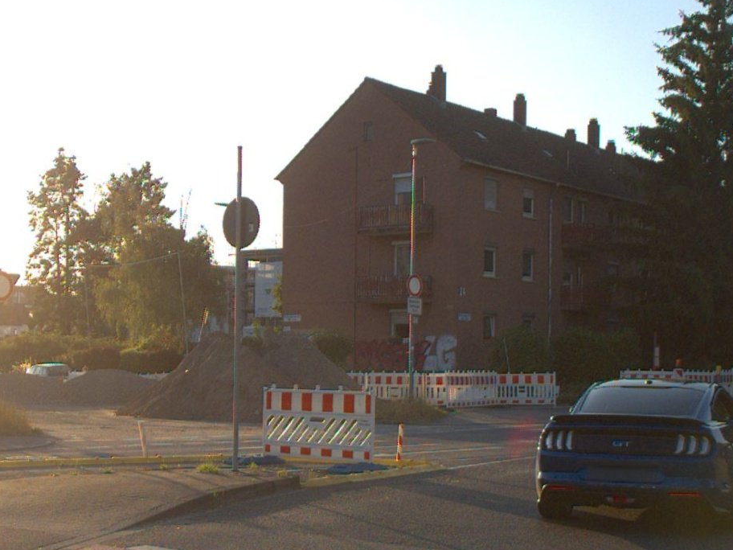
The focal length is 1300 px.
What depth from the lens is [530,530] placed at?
39.2 feet

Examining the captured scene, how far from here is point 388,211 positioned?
181 feet

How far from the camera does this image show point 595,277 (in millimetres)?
64689

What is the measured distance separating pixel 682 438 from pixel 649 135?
158ft

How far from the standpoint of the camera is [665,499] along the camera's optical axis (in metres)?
11.3

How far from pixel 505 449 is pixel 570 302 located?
39.1 meters

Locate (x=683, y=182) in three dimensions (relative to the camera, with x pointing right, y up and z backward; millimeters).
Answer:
(14193, 3895, -59362)

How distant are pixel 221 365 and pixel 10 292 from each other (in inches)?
495

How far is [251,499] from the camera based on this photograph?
13.9m

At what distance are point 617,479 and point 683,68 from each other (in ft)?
168

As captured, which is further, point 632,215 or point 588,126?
point 588,126

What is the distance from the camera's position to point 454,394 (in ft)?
126

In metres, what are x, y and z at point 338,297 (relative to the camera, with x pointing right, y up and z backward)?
(-1.24, -0.94, -57.67)

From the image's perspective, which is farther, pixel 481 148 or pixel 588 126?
pixel 588 126

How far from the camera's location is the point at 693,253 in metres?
58.4

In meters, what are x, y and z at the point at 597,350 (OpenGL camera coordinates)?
(9.60, -2.98, -54.53)

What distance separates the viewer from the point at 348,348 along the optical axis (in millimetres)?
52025

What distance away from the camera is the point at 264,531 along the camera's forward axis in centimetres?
1151

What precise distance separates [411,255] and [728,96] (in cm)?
1570

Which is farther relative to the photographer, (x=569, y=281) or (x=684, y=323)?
(x=569, y=281)

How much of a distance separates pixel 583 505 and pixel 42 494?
5433 mm

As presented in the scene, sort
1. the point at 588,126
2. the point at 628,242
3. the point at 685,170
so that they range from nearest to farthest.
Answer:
1. the point at 685,170
2. the point at 628,242
3. the point at 588,126

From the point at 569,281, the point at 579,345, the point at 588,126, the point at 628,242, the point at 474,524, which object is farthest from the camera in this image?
the point at 588,126
